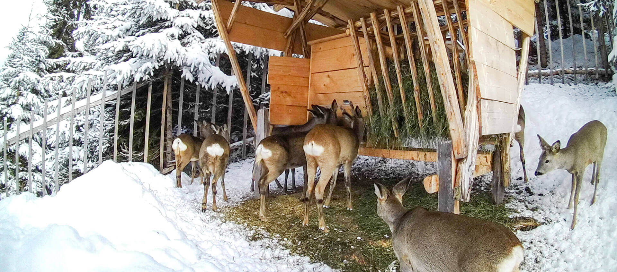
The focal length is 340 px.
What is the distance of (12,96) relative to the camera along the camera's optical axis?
895 centimetres

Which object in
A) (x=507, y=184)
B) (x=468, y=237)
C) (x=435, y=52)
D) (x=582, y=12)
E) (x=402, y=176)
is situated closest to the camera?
(x=468, y=237)

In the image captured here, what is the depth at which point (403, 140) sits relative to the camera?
4648 millimetres

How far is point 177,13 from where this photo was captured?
260 inches

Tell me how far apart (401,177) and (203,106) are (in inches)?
188

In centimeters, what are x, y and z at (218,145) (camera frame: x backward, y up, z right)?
(-533, -15, -142)

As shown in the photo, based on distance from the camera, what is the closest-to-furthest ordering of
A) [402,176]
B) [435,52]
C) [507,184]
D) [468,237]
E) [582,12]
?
[468,237], [435,52], [507,184], [402,176], [582,12]

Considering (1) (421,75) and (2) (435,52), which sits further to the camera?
(1) (421,75)

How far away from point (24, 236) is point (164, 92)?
13.7 ft

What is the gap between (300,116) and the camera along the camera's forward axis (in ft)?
19.9

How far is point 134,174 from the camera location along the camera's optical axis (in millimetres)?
5492

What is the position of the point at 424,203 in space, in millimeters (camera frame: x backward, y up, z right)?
(-4922, -991, 1698)

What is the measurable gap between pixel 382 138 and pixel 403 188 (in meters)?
1.58

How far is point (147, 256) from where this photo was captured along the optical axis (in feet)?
9.95

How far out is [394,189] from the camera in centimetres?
343

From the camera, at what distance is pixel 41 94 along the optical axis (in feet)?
29.9

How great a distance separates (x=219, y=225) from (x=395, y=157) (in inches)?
103

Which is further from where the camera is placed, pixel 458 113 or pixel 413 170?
pixel 413 170

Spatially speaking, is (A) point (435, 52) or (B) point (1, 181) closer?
(A) point (435, 52)

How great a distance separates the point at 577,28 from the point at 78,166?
1505cm

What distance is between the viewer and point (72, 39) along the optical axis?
10.5 metres

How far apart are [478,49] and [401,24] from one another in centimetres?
129

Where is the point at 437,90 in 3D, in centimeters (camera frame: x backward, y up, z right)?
(-418, 56, 160)
